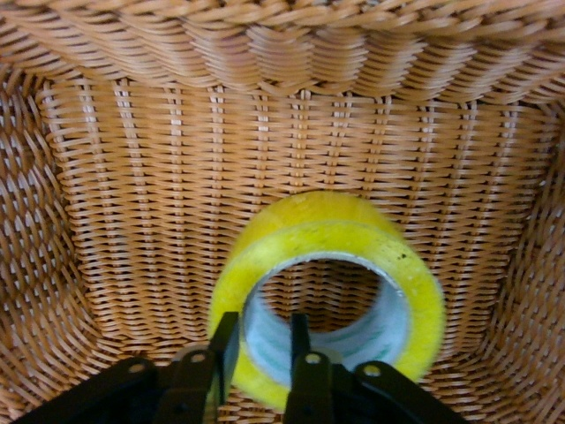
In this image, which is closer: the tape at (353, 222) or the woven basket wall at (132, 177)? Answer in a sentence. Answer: Weighing the tape at (353, 222) against the woven basket wall at (132, 177) for camera distance, the nearer is the tape.
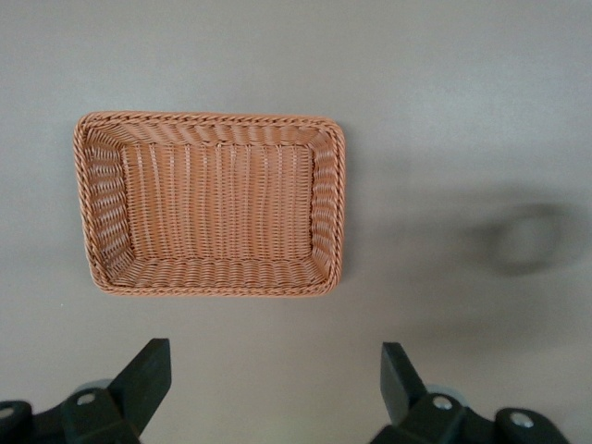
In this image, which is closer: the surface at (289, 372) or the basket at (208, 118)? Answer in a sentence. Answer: Weighing the surface at (289, 372) against the basket at (208, 118) for camera distance, the nearer is the basket at (208, 118).
